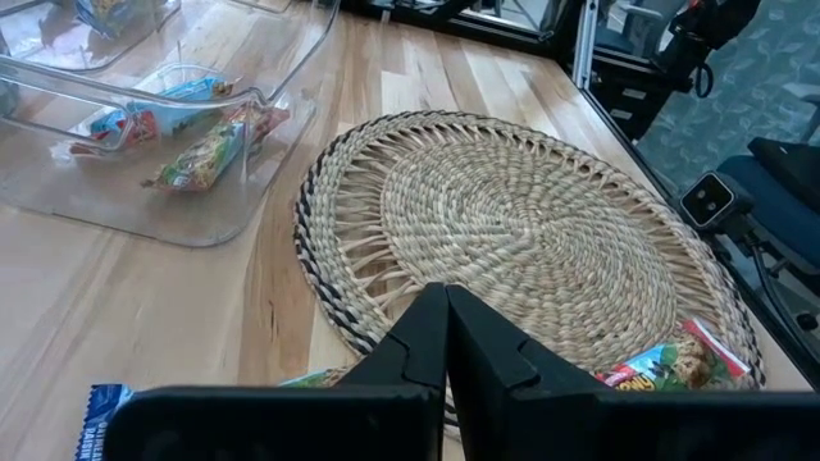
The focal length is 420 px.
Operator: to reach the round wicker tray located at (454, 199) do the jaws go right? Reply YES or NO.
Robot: YES
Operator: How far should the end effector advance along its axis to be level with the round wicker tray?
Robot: 9.6 in
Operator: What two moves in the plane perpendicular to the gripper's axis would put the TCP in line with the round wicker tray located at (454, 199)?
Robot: right by 0.9 in; down by 1.4 in
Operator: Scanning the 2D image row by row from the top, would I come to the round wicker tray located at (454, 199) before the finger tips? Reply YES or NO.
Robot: YES
